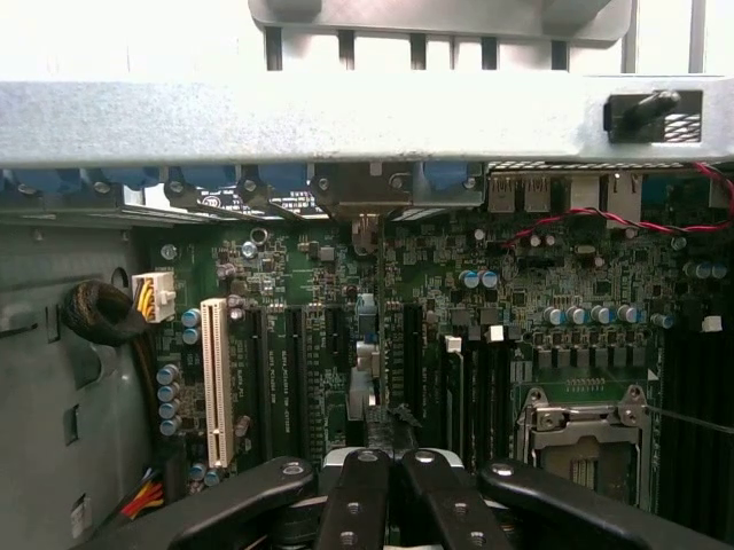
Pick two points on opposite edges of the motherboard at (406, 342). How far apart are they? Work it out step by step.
Physical span ≈ 27.3 cm
Edges: (156, 342), (664, 342)
Span in pixels = 664 - 156 = 508 px
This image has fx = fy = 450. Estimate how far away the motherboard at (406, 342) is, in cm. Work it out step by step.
Distance = focal length × physical span / span in pixels = 450 × 27.3 / 508 = 24.2 cm
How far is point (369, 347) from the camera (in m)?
0.17
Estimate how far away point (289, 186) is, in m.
0.12
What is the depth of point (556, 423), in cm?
24.2
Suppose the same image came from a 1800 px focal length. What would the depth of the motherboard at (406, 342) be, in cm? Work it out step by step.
Distance = focal length × physical span / span in pixels = 1800 × 27.3 / 508 = 96.7 cm
